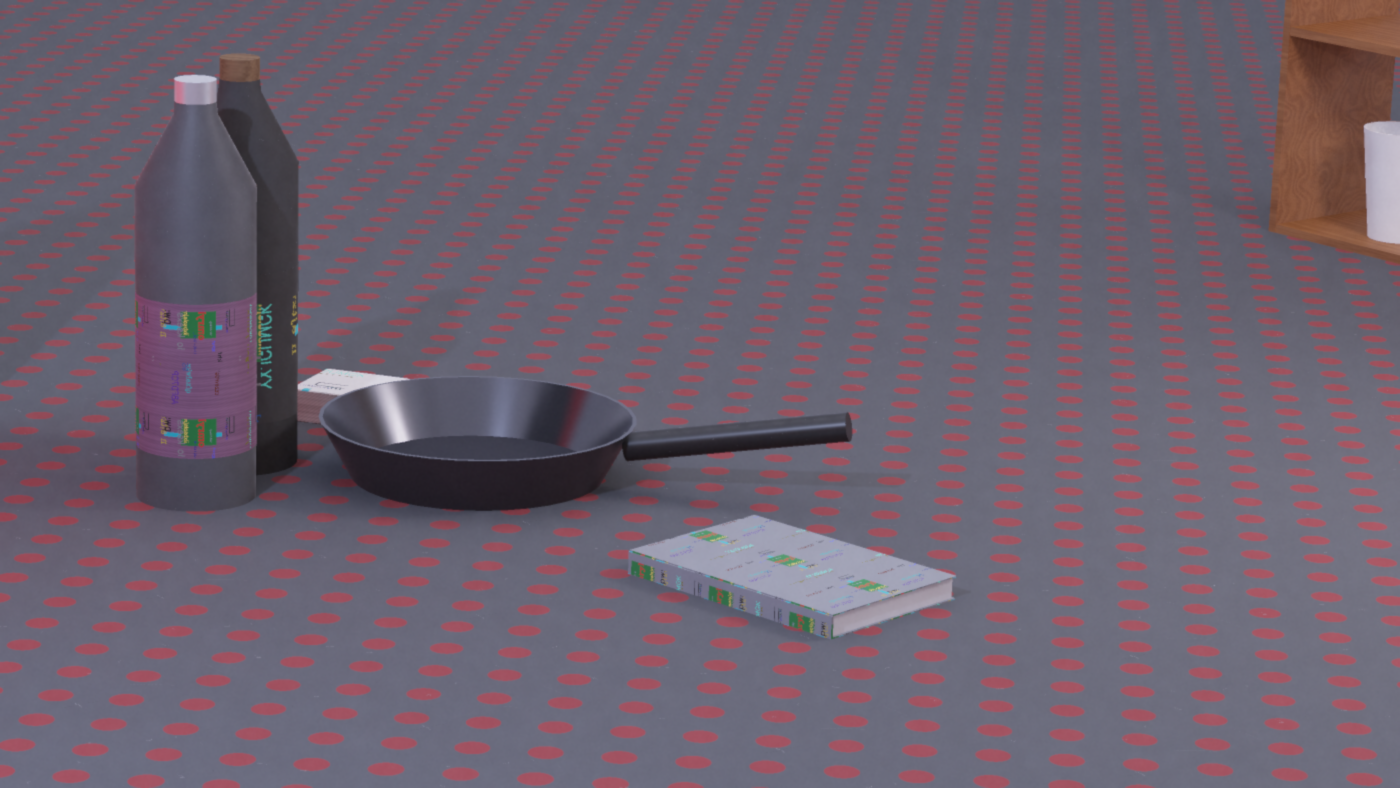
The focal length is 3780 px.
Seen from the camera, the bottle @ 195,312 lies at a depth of 2.71 meters.
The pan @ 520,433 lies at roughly 2.95 meters from the camera.
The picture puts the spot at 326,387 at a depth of 2.99 meters.
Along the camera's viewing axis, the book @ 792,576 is 2.59 meters out.
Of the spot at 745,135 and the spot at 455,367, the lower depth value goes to the spot at 455,367.
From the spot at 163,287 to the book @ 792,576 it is 0.51 meters.
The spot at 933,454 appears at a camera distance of 2.96 meters.
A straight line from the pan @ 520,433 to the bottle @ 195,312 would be 0.34 meters long.
